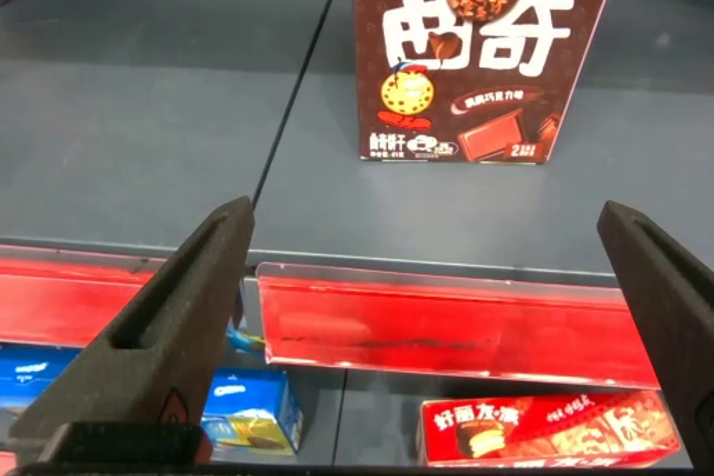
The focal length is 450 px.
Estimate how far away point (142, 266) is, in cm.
18.8
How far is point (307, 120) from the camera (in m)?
0.24
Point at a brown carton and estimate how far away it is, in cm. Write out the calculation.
Location: (475, 62)
Endpoints: (357, 72), (579, 72)
Size in pixels = 579 - 357 = 222 px
Physical size ≈ 9.1 cm
Depth = focal length * physical size / size in pixels = 450 * 9.1 / 222 = 18.4 cm
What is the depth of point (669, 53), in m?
0.28
